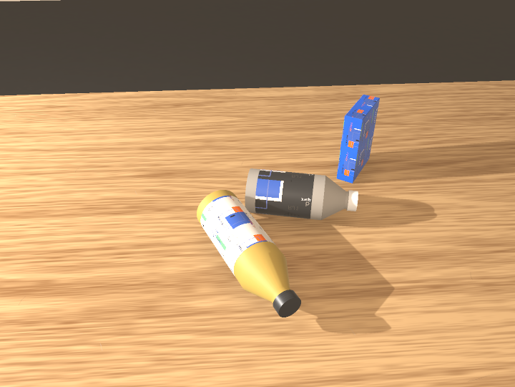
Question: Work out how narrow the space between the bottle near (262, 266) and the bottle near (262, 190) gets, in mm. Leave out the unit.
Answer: 7

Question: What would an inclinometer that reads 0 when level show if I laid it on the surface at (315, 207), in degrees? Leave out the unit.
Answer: 80

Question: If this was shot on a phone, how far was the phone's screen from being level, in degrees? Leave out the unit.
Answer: 53

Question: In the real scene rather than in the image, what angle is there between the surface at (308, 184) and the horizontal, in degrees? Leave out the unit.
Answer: 22

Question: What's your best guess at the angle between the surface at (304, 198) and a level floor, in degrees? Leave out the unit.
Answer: 58

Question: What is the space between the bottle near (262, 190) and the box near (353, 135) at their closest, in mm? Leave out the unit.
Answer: 69

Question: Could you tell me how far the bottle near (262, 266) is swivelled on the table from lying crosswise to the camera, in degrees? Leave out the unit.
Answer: 62

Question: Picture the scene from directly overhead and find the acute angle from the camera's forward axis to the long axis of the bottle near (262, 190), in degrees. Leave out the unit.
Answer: 81

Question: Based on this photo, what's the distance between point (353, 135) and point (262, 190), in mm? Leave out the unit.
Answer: 176

